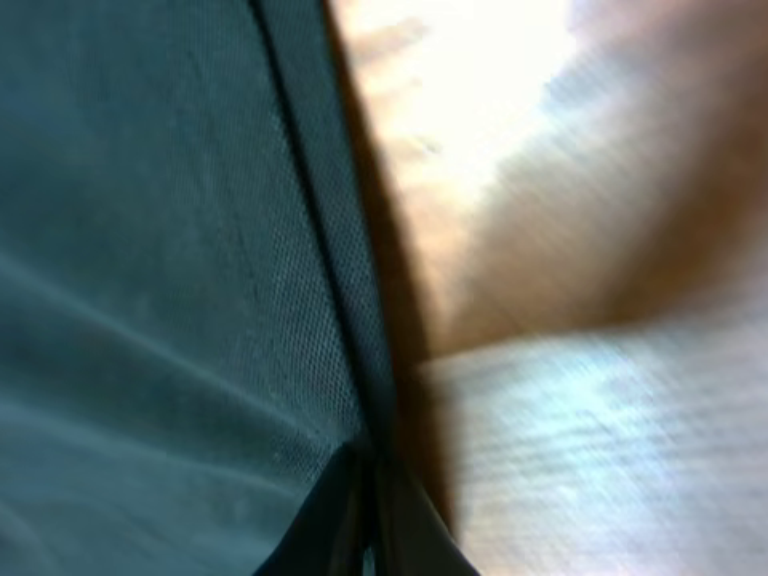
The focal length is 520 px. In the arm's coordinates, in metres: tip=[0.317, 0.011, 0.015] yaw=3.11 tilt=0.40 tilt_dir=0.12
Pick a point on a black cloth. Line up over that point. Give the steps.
Black cloth: pixel (124, 357)
Where the gripper would land: (410, 394)
Error right in the image ≈ -0.090 m
Error up in the image ≈ -0.017 m (as if seen from straight overhead; perspective puts the point's pixel above the landing spot)
Image right, in the arm's axes = (cos(yaw), sin(yaw)) = (cos(3.11), sin(3.11)) = (-1.000, 0.032)
Image up, in the arm's axes = (-sin(yaw), cos(yaw)) = (-0.032, -1.000)
Move = error right * image right + error up * image up = -0.090 * (-1.000, 0.032) + (-0.017) * (-0.032, -1.000) = (0.091, 0.014) m
Goal = tip + move = (0.317, 0.011) + (0.091, 0.014) = (0.408, 0.025) m
Length of the move = sqrt(0.091^2 + 0.014^2) = 0.092 m
Lined up before moving (within 0.02 m)? 0.092 >= 0.02, so no
